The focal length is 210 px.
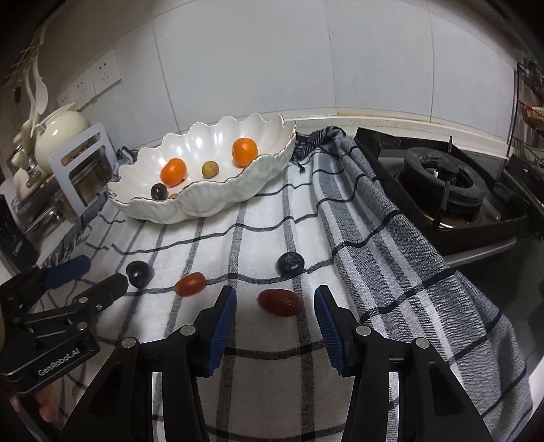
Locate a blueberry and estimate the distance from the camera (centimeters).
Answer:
(291, 264), 16.7 centimeters

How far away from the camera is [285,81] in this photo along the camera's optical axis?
1.070 ft

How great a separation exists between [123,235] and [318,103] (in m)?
0.419

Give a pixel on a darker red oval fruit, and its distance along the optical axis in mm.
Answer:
(281, 302), 144 mm

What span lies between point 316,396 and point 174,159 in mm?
342

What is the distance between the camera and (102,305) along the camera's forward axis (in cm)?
10.1

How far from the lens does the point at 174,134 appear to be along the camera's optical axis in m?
0.343

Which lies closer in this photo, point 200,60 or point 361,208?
point 361,208

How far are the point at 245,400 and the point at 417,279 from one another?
14.5 cm

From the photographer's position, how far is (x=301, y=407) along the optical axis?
3.79 inches

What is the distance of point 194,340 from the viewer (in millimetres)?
72

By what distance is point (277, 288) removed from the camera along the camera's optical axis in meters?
0.164

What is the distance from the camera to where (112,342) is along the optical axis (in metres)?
0.132

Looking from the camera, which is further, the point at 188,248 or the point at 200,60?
the point at 200,60

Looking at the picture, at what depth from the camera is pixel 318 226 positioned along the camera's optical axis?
206mm

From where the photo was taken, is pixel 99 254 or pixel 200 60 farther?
pixel 200 60

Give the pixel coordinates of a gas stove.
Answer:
(442, 187)

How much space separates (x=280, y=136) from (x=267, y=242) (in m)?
0.186

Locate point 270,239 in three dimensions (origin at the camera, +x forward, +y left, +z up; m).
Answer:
(0.201, 0.004, -0.005)

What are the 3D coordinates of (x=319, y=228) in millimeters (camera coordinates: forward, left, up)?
(204, -44, 5)
